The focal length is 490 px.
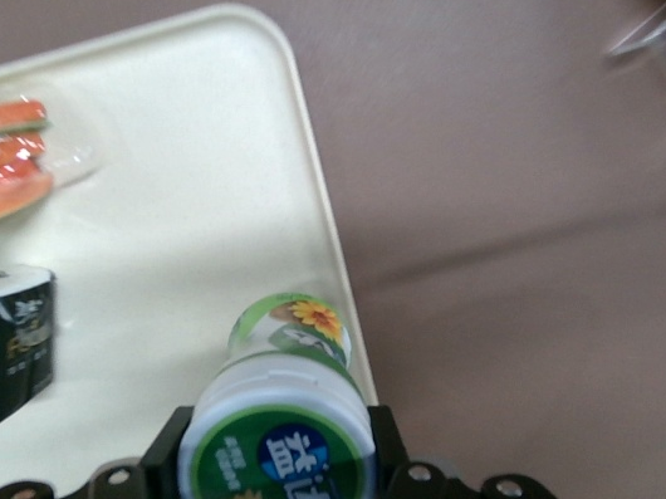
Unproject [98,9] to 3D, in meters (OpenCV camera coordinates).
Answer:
(-0.125, -0.128, 0.253)

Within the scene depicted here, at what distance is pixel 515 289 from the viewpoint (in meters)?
0.288

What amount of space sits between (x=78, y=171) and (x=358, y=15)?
6.93 inches

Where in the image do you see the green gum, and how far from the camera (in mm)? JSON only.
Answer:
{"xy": [278, 453], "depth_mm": 123}

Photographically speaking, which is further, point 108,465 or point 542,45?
point 542,45

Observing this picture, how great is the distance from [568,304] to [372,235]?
12.4 cm

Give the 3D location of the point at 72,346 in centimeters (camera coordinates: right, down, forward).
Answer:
(-15.9, 5.9, 28.7)

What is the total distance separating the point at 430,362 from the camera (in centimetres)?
29.6

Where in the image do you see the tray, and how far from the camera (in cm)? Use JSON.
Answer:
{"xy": [161, 208], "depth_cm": 27.2}

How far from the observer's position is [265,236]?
0.908 feet

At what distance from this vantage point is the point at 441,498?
0.097 meters

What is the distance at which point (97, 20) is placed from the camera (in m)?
0.255

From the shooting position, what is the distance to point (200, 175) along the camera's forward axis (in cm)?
26.9

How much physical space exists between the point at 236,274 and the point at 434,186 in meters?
0.124

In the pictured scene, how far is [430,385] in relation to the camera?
0.298m

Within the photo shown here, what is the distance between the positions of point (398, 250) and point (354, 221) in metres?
0.031

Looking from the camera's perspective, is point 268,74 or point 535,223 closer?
point 268,74

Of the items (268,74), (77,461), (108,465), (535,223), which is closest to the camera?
(108,465)

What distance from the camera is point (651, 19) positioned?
0.258 meters
